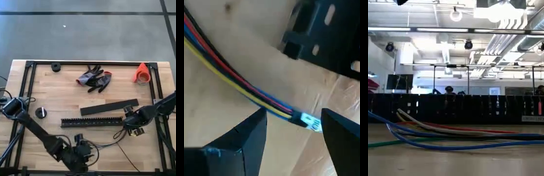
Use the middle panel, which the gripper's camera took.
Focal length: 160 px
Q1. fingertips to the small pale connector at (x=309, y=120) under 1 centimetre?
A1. No

